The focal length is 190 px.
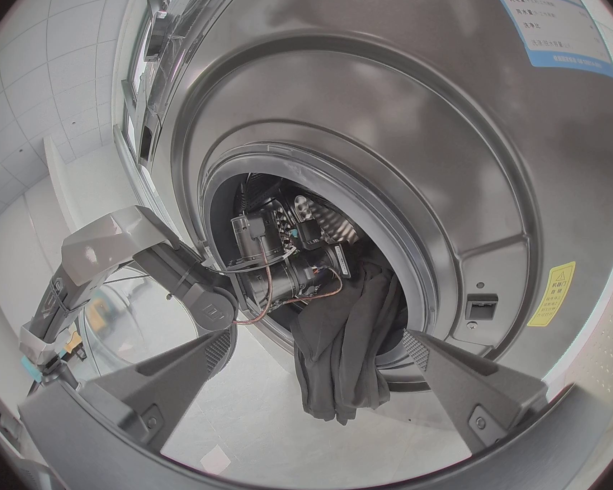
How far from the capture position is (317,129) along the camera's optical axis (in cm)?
9.7

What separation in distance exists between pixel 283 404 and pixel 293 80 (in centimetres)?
72.3

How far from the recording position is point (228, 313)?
0.220 m

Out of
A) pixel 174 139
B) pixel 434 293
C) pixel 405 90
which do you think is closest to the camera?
pixel 405 90

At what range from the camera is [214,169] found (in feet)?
0.561

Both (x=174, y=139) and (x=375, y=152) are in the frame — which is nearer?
(x=375, y=152)

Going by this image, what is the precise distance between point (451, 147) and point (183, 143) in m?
0.249

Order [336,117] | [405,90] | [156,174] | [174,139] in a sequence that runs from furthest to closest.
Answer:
[156,174], [174,139], [336,117], [405,90]

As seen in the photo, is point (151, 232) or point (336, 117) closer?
point (336, 117)

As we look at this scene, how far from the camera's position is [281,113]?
101 mm

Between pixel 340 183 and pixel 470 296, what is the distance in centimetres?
11.6

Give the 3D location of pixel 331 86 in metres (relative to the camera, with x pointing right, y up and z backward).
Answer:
(0.012, 0.080, -0.075)

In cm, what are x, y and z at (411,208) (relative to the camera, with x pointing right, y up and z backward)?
(5.8, 2.0, -9.4)

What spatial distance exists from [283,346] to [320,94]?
0.433 meters

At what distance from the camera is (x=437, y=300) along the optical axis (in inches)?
4.47

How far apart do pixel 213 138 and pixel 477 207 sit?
20.6cm

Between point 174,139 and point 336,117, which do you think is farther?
point 174,139

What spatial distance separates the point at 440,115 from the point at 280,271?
0.208 metres

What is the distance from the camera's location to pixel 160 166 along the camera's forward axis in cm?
24.2

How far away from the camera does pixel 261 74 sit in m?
0.087

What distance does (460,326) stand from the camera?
112mm

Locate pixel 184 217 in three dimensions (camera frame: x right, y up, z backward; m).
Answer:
(-0.217, 0.048, -0.295)

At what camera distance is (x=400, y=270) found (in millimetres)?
118
